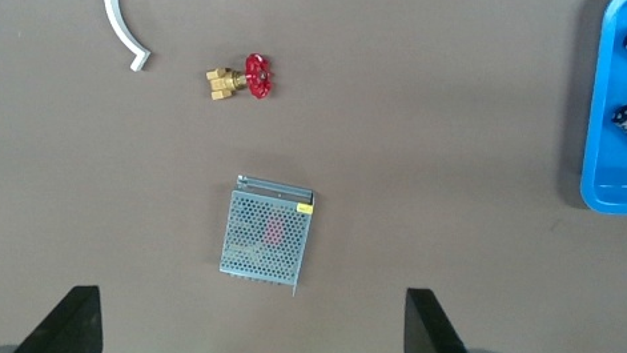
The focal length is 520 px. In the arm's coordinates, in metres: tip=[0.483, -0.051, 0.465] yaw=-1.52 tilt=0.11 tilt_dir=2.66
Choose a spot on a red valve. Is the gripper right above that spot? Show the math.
Red valve: at (258, 72)
Spot straight below the gripper: (297, 102)
Offset right in the picture ≈ -0.042 m
Offset up in the picture ≈ 0.041 m
Picture right, in the arm's axes = (cos(yaw), sin(yaw)) = (cos(-1.52), sin(-1.52)) = (0.051, -0.999)
Picture up, in the arm's axes = (-sin(yaw), cos(yaw)) = (0.999, 0.051)
Move = offset right × picture right + offset up × picture up = -0.042 × (0.051, -0.999) + 0.041 × (0.999, 0.051) = (0.039, 0.044) m
Target = tip + move = (0.483, -0.051) + (0.039, 0.044) = (0.522, -0.007) m
Distance to move = √(0.039² + 0.044²) = 0.059 m
Lined up (within 0.02 m)? 0.059 ≥ 0.02, so no
